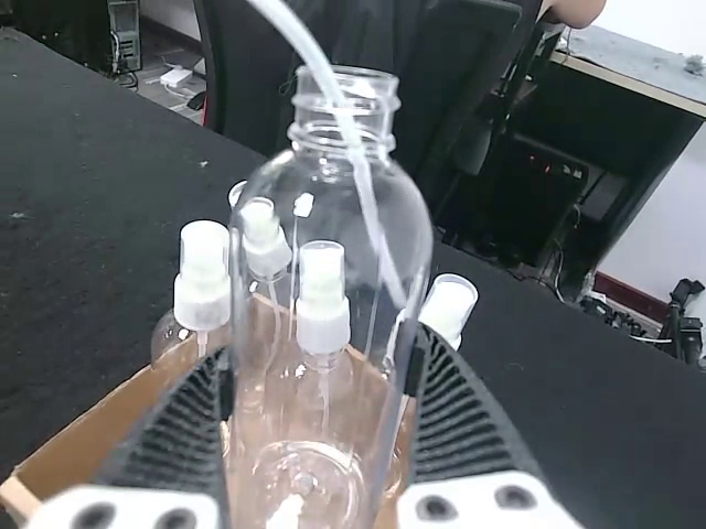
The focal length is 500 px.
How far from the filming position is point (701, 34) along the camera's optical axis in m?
1.208

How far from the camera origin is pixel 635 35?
50.13 inches

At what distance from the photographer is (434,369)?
0.109 m

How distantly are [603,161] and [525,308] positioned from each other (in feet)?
3.089

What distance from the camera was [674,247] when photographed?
1290 mm

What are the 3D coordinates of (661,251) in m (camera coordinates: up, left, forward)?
(0.021, -0.825, 1.315)

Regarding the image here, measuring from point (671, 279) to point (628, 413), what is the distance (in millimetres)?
1206

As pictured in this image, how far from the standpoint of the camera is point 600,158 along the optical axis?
1.157m

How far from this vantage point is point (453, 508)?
74 mm

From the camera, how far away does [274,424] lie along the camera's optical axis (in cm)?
12.0

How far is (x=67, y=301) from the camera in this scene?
0.992 ft

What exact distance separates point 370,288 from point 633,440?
291mm

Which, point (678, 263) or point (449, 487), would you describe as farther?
point (678, 263)

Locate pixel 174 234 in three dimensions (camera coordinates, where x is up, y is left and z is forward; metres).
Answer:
(0.018, 0.123, 0.360)

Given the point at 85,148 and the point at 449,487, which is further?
the point at 85,148

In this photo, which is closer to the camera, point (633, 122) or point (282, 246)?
point (282, 246)

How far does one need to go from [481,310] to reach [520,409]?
80 millimetres

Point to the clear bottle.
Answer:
(331, 220)
